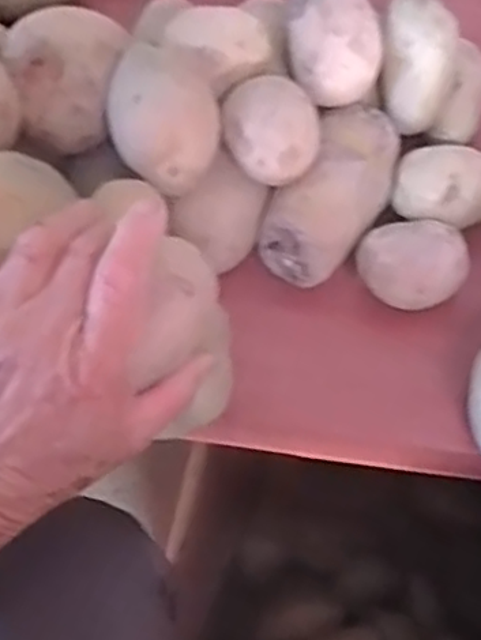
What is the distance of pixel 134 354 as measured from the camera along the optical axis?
0.334 metres

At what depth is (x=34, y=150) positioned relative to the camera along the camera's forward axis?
45.1cm

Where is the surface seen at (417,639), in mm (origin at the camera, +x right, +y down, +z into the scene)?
(153, 279, 637)

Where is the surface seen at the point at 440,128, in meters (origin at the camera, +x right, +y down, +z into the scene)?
(0.121, -0.113, 0.472)

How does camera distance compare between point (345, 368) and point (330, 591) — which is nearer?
point (345, 368)

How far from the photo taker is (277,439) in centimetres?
44.0

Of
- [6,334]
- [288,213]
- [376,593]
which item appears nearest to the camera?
[6,334]

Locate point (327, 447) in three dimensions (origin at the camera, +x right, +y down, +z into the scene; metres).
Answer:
(0.050, 0.073, 0.437)

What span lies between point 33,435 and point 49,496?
0.106 ft

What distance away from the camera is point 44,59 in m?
0.435

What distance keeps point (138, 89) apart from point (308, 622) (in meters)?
0.453

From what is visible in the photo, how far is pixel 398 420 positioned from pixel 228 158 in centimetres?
16.9

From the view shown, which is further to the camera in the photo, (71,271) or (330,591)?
(330,591)

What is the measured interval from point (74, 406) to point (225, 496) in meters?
0.310

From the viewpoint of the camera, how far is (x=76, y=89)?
16.92 inches

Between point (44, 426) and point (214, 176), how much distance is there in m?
0.173

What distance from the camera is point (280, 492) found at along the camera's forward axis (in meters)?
0.747

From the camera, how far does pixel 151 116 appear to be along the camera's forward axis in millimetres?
413

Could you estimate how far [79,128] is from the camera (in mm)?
439

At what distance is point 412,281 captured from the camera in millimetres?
417

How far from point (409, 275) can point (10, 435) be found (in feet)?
0.706

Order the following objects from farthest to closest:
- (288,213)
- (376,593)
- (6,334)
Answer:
(376,593)
(288,213)
(6,334)

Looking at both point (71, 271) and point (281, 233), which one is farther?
point (281, 233)
